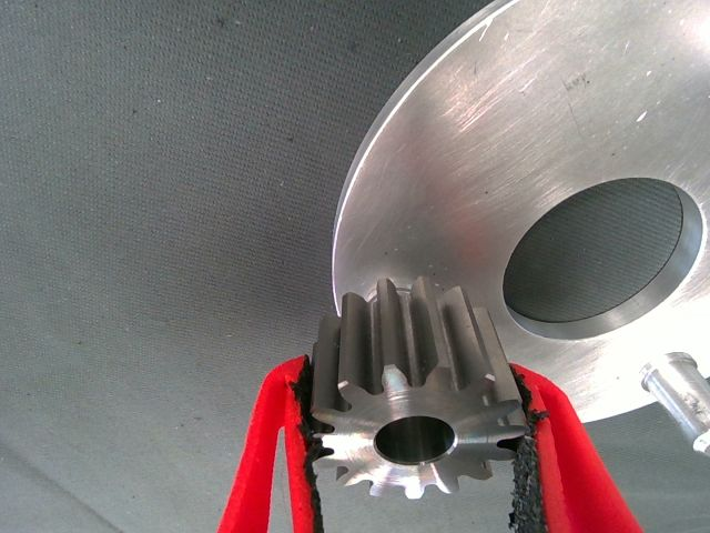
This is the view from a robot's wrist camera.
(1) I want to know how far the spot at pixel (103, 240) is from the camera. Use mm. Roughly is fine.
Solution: around 103 millimeters
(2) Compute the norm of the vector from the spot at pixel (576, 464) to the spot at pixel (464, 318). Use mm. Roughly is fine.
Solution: around 32 millimeters
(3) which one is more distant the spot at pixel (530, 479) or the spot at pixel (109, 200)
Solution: the spot at pixel (109, 200)
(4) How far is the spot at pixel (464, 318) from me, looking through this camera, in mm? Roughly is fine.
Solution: around 87 millimeters
